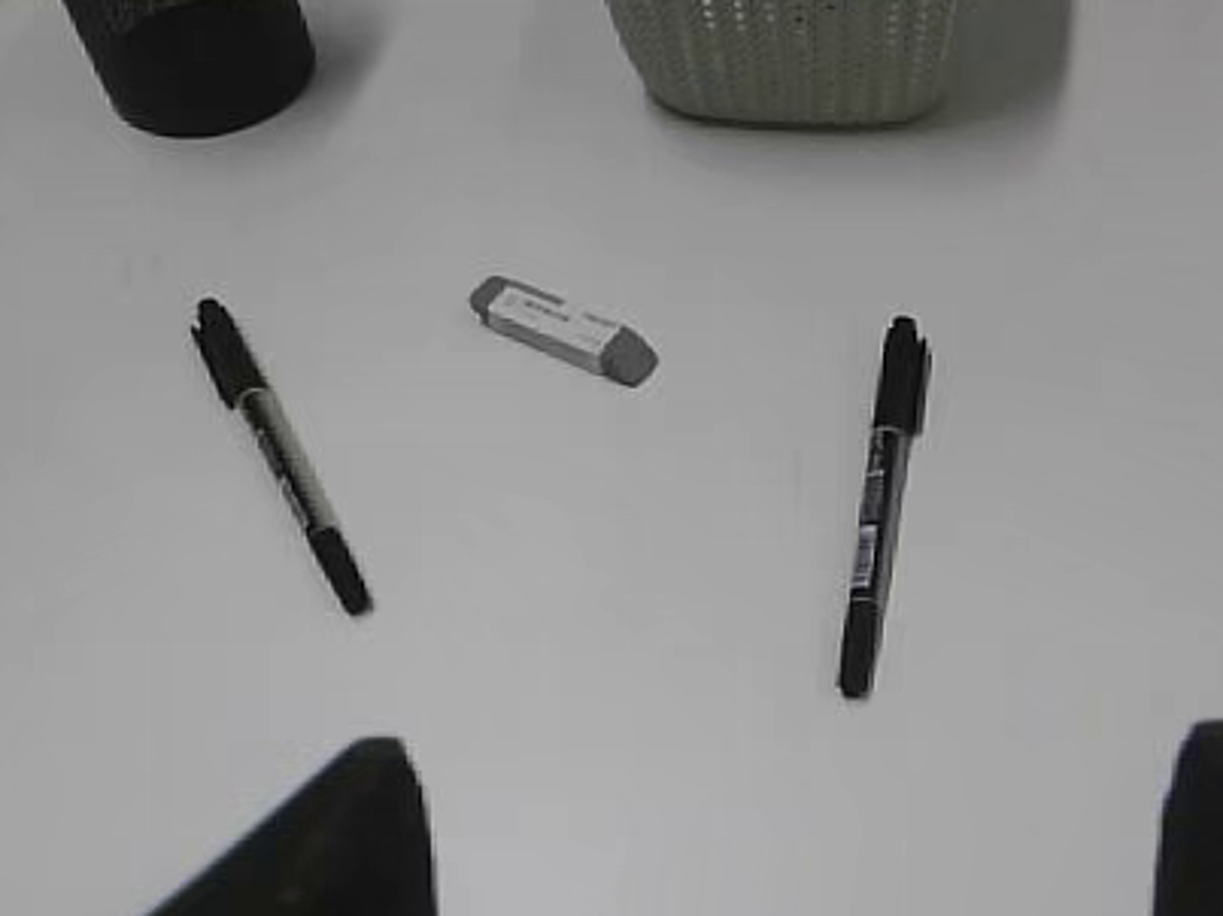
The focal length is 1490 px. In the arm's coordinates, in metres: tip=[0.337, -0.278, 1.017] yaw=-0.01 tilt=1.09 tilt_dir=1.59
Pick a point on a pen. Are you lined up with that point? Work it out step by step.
Pen: pixel (878, 501)
Going straight down, the gripper lands: below the picture
Gap right in the picture: about 0.016 m
Gap up in the picture: about 0.218 m
Picture right, in the arm's axes = (cos(yaw), sin(yaw)) = (cos(-0.01), sin(-0.01)) = (1.000, -0.010)
Picture up, in the arm's axes = (-sin(yaw), cos(yaw)) = (0.010, 1.000)
Move = gap right * picture right + gap up * picture up = 0.016 * (1.000, -0.010) + 0.218 * (0.010, 1.000) = (0.018, 0.218) m
New position = tip + move = (0.337, -0.278) + (0.018, 0.218) = (0.355, -0.060) m
Length of the move = sqrt(0.018^2 + 0.218^2) = 0.219 m
Lined up (within 0.02 m)? 0.219 >= 0.02, so no
